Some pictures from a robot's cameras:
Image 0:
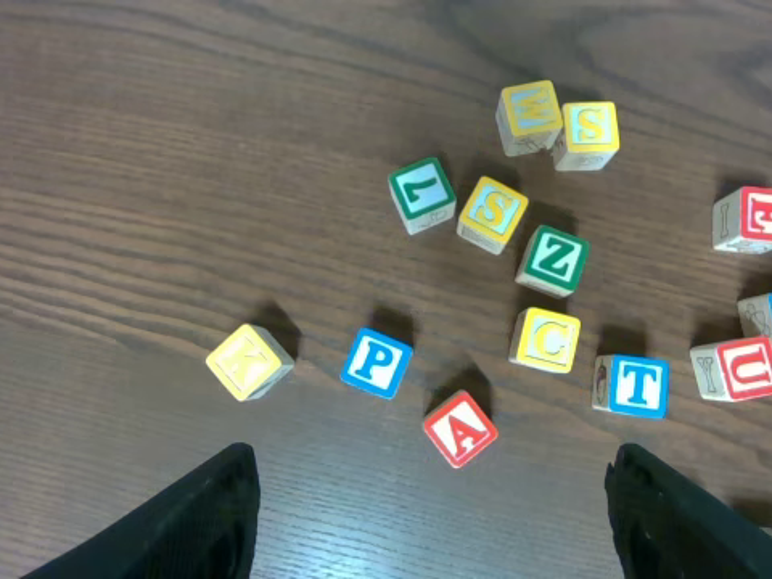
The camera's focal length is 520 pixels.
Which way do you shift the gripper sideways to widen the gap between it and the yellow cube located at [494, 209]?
Left.

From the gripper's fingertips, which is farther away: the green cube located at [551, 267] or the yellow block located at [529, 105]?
The yellow block.

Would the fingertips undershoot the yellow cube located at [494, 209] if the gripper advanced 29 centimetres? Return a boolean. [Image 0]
False

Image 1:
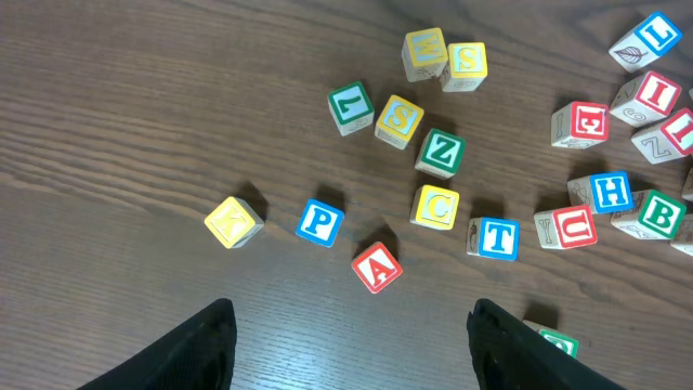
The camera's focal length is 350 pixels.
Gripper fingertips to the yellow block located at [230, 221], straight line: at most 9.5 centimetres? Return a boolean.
False

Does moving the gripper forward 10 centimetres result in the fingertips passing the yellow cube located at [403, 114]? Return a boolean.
False

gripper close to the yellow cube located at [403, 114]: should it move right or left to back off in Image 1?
Left.

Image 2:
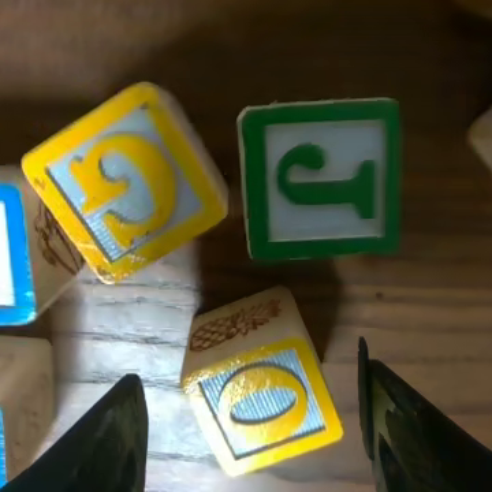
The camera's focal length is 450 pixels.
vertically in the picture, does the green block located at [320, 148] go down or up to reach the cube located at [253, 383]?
Down.

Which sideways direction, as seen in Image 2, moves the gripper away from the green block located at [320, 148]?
Left.

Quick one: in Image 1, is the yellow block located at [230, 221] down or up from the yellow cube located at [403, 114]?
Down.

